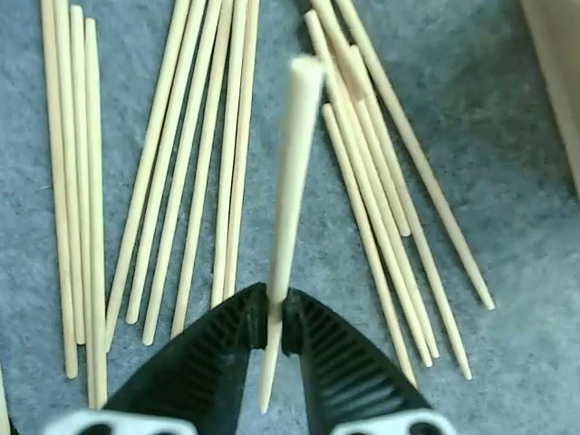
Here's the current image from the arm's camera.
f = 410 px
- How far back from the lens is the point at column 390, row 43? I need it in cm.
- Looks like 19.5 cm.
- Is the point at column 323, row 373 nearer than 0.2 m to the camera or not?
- yes
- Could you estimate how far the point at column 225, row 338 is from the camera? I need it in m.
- Close to 0.102 m.
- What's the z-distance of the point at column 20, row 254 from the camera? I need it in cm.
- Looks like 19.8 cm.
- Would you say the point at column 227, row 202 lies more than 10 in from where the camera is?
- no
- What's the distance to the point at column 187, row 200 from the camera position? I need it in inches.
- Looks like 7.9 in.
